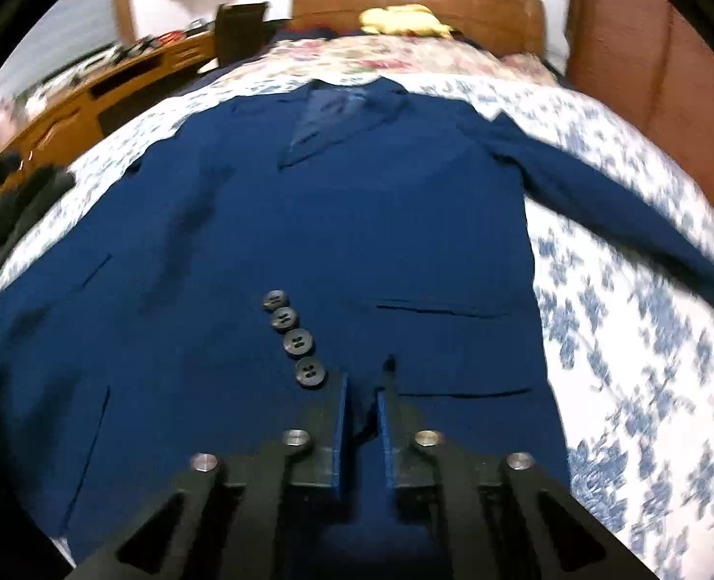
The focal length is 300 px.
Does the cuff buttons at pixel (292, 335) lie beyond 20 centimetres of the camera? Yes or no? no
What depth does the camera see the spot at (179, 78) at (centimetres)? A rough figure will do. The spot at (179, 78) sits about 103 centimetres away.
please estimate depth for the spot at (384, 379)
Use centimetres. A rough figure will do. The spot at (384, 379) sits about 13 centimetres away.
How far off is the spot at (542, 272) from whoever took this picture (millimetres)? The spot at (542, 272) sits about 185 millimetres away.
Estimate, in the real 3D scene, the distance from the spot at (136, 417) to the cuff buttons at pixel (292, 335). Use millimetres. 98 millimetres
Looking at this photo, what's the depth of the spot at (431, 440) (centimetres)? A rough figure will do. About 7 centimetres from the camera.
